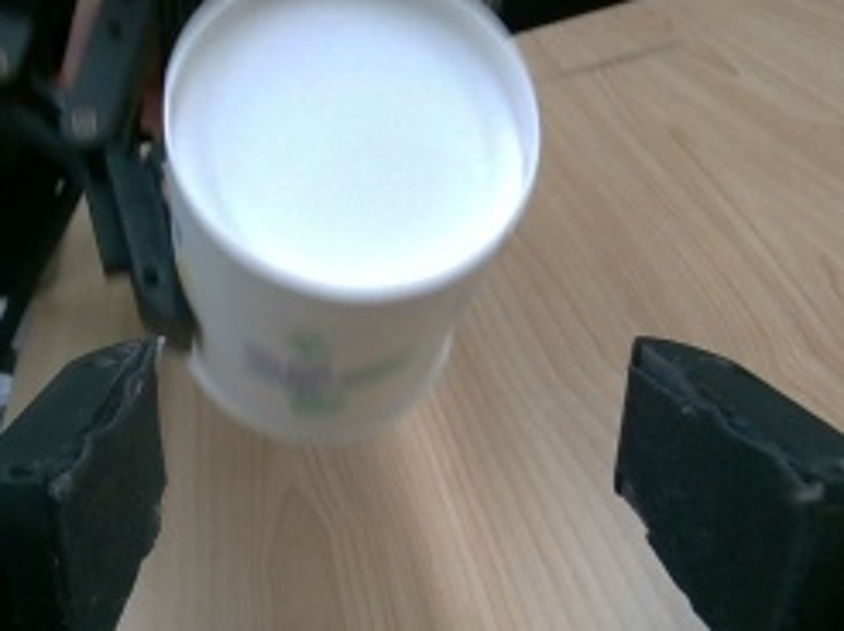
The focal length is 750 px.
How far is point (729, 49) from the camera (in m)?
0.426
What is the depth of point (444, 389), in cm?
29.1
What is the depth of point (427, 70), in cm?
11.3
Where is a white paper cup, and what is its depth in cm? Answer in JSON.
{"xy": [355, 118], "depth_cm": 11.1}
